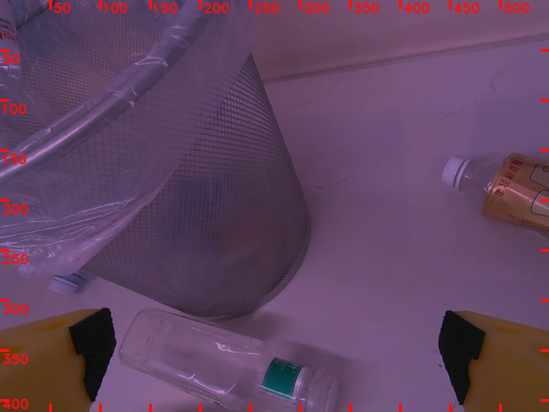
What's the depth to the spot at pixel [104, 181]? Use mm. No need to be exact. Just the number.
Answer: 163
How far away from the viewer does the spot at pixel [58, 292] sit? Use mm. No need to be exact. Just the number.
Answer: 447
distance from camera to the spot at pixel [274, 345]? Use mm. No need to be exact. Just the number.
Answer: 343
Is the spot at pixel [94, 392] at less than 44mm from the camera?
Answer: No.
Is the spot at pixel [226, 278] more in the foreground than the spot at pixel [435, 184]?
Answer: Yes.
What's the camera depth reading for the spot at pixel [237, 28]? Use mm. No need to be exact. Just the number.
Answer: 195
